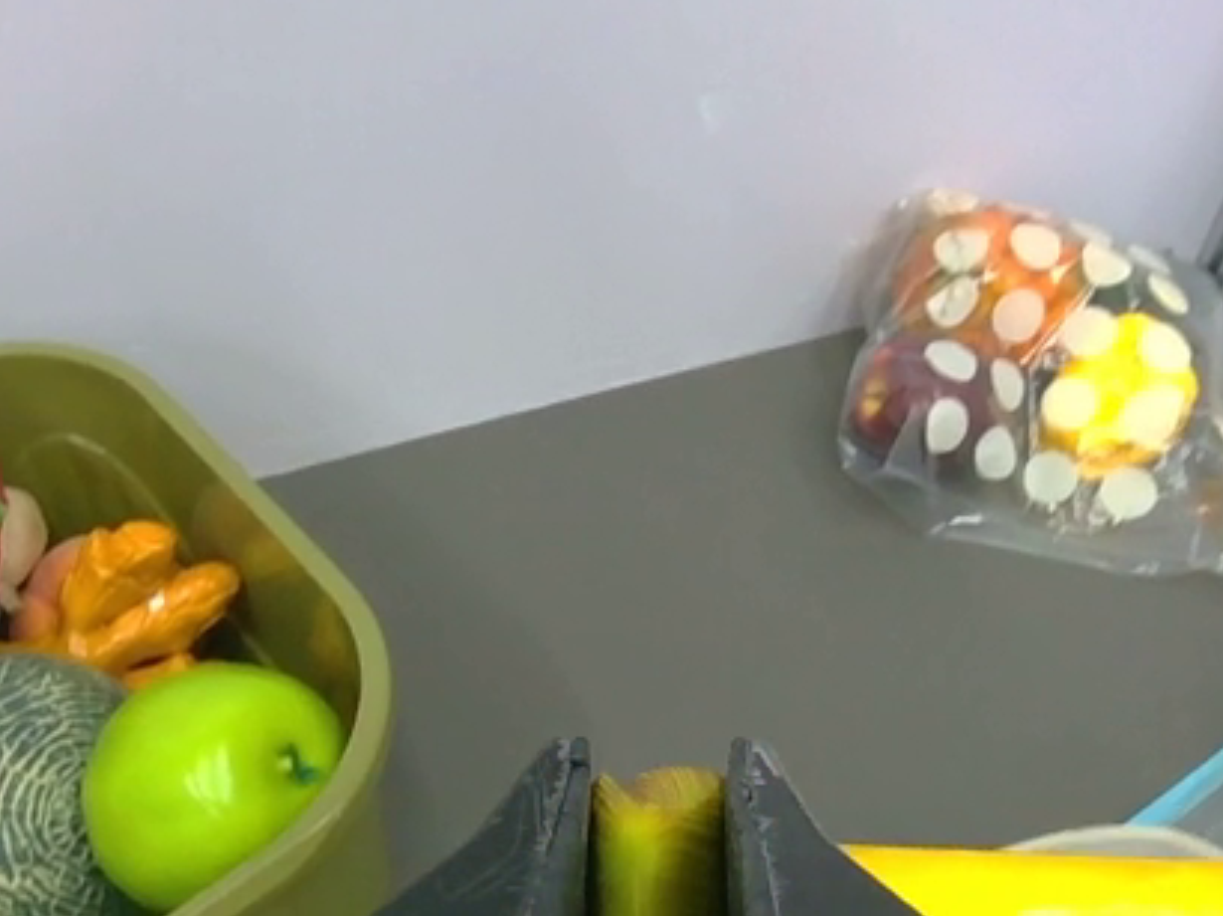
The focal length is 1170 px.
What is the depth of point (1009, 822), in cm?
52.7
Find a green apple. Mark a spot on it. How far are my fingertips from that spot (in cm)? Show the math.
Where the fingertips would meet: pixel (658, 770), depth ≈ 14.9 cm
Green apple: pixel (213, 753), depth ≈ 33.7 cm
Forward = object depth − fingertip depth = 33.7 − 14.9 = 18.8 cm
Right of the fingertips ≈ -12.8 cm
Down from the fingertips ≈ 2.0 cm
Total distance = √(forward² + right² + down²) = √(18.8² + (-12.8)² + 2.0²) = 22.8 cm
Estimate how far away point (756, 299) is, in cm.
70.0
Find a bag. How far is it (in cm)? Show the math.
Pixel: (1048, 401)
Opposite edges: (1056, 553), (1115, 245)
Span in the image = √((1115 − 1056)² + (553 − 245)²) = 314 px
Real span ≈ 17.9 cm
Depth = focal length × real span / span in the image = 1170 × 17.9 / 314 = 66.7 cm
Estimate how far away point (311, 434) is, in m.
0.63
